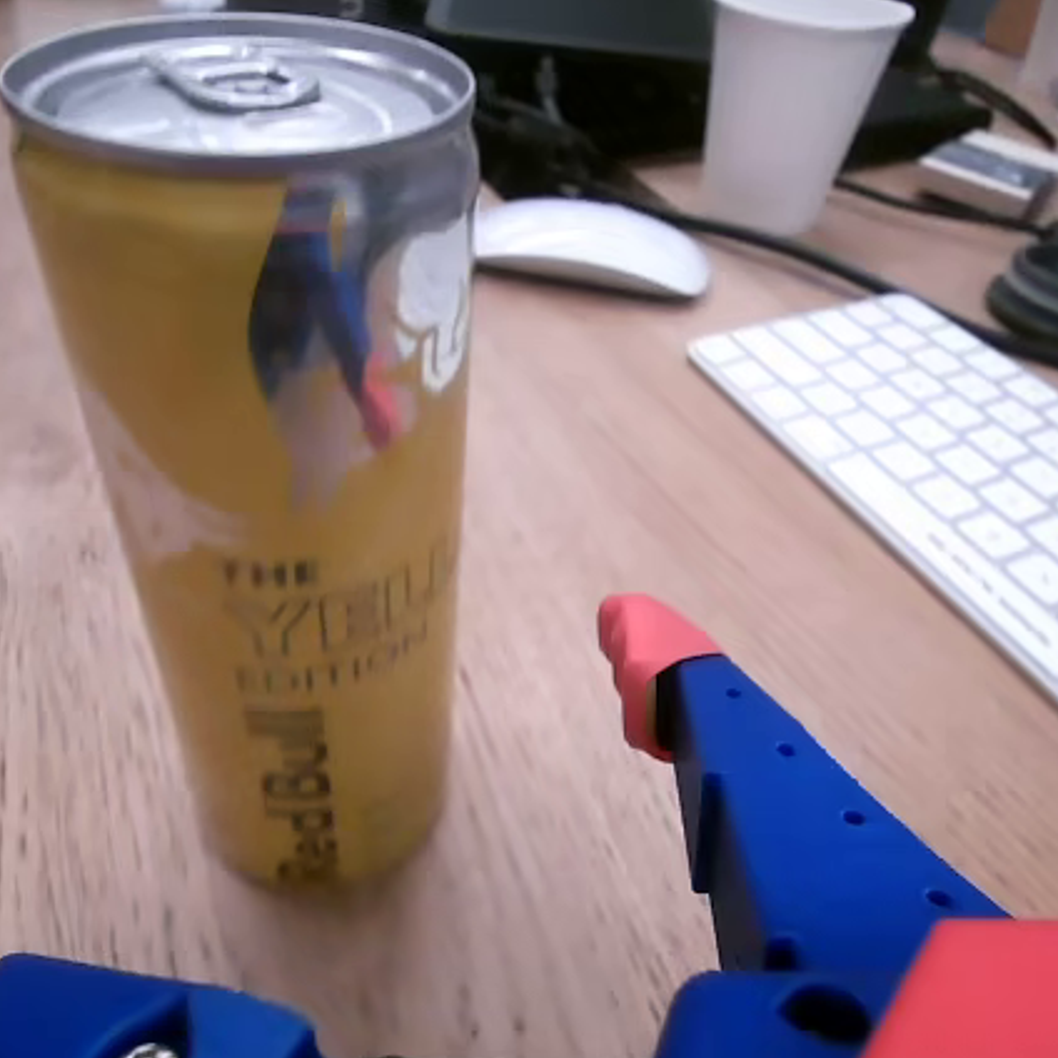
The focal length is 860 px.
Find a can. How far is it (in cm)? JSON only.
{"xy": [265, 437], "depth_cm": 11.0}
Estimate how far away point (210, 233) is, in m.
0.093
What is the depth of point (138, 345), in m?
0.104
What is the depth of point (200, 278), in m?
0.096
